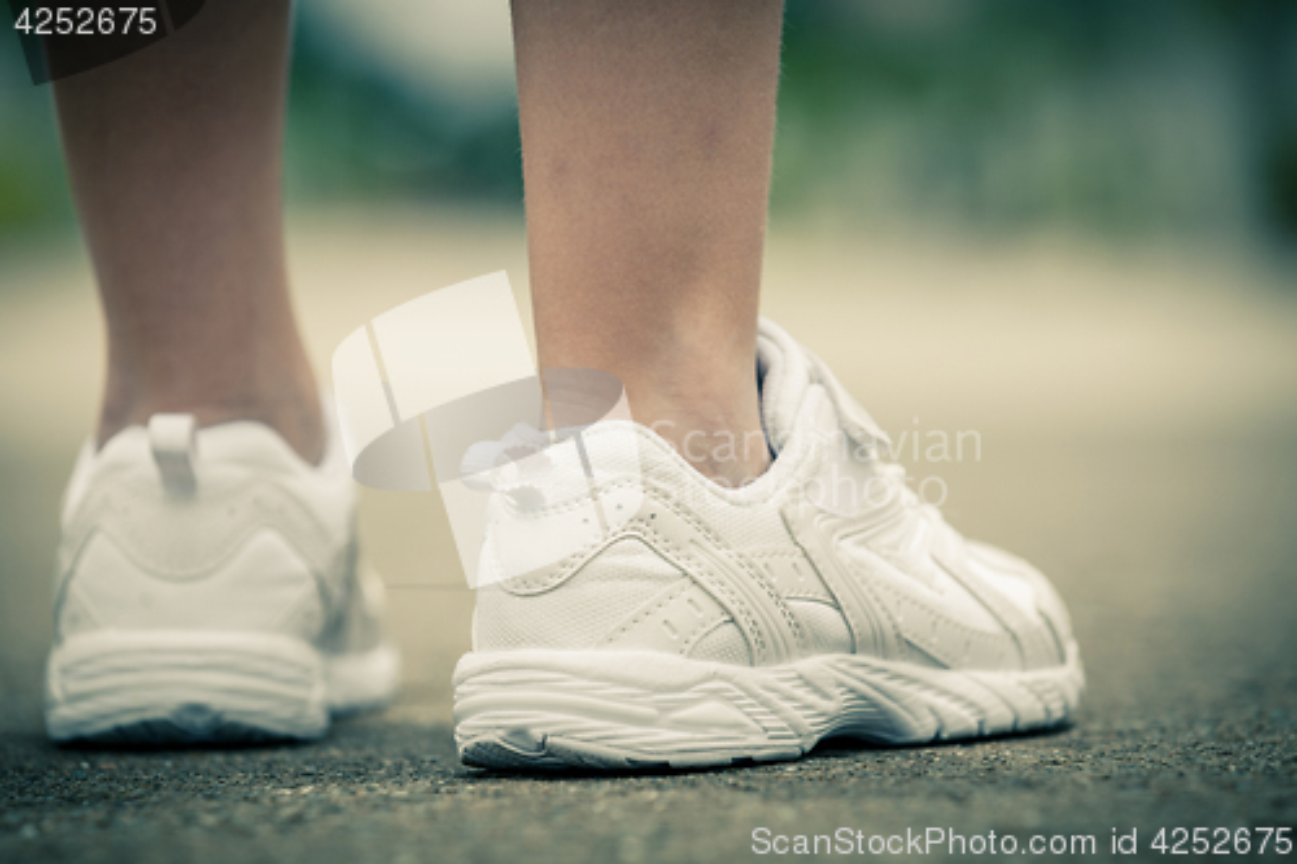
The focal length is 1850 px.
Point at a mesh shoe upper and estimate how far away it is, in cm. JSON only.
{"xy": [761, 553], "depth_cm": 53.7}
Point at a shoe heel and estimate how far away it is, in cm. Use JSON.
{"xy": [185, 688], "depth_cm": 58.6}
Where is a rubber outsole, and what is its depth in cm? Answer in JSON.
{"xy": [730, 707], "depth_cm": 52.3}
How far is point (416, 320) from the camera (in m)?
0.588
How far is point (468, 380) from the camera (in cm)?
58.9
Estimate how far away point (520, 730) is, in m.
0.507
